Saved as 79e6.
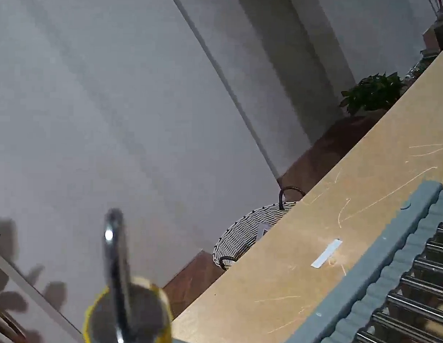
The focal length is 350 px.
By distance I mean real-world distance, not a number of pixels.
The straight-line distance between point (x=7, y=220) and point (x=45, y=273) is 0.31 m.
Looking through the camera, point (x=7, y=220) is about 1.41 m away.
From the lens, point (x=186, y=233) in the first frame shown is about 1.89 m away.
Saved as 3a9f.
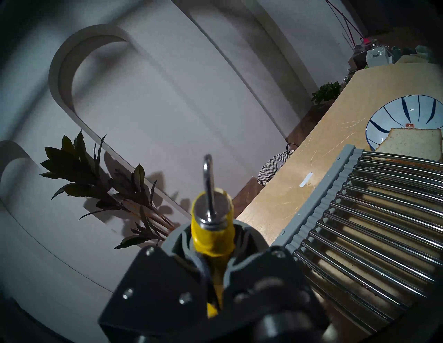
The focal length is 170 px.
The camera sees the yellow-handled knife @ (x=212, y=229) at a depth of 0.08 m.
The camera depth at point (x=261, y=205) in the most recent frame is 0.43 m.
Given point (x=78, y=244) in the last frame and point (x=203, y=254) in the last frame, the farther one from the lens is point (x=78, y=244) in the last frame.
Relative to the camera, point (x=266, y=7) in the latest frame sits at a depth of 1.46 m.
